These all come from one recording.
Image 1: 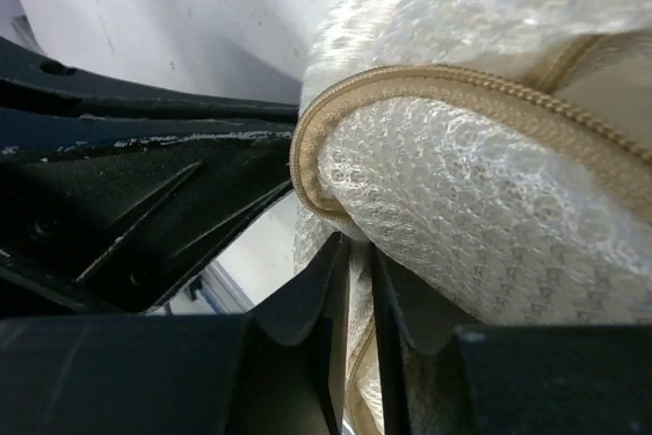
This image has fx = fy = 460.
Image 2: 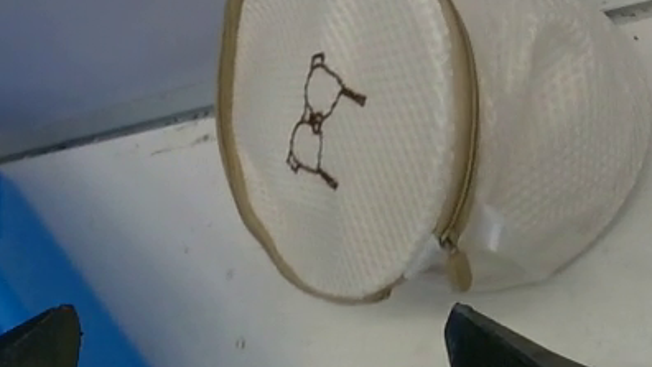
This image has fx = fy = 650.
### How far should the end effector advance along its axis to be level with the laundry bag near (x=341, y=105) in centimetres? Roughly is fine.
Estimated 13 cm.

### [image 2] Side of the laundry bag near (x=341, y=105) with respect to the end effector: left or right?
Going by the photo, right.

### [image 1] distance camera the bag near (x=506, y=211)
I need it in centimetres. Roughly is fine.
8 cm, roughly.

